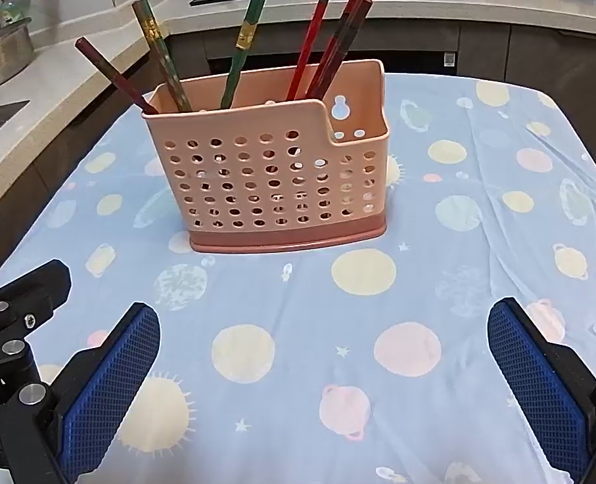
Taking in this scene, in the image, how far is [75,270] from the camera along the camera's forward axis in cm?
37.6

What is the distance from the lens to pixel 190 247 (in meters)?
0.385

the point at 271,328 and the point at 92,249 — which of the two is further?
the point at 92,249

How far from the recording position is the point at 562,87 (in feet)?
2.575

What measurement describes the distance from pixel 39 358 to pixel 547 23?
3.408 feet

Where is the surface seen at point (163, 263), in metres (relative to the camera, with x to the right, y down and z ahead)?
(-0.127, 0.022, 0.372)

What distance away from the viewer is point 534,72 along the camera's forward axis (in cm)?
77.7

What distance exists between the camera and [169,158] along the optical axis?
1.005ft

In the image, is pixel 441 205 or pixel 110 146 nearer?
pixel 441 205

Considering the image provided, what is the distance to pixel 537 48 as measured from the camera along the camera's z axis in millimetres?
731

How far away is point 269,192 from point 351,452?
8.10 inches

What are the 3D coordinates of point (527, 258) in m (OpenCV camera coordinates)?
(0.204, 0.019, 0.324)

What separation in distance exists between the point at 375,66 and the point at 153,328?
27.9 cm

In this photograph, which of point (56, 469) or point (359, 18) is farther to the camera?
point (359, 18)

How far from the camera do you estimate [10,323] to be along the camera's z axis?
3.72 inches

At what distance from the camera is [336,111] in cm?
33.8

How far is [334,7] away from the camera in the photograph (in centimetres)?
75.8

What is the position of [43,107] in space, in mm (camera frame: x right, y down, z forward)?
(-430, -208, 557)

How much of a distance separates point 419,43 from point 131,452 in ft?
2.917

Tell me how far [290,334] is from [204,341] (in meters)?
0.069

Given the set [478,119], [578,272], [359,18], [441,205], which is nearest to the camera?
[359,18]

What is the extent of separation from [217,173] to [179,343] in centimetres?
14.0

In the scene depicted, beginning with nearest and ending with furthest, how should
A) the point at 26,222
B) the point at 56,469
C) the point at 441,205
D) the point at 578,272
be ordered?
the point at 56,469 < the point at 578,272 < the point at 441,205 < the point at 26,222
